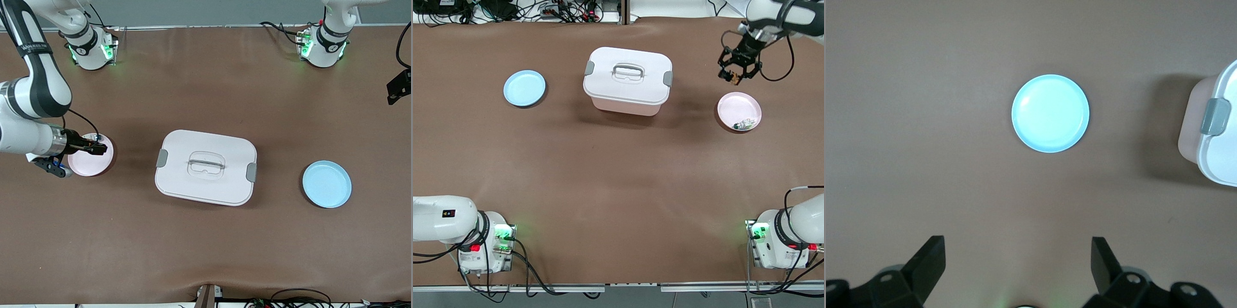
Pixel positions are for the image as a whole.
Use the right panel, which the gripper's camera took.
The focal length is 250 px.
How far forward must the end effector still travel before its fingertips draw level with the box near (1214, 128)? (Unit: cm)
Around 28.7 cm forward.
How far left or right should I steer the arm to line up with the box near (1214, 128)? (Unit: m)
From here, 0.333 m to the right.
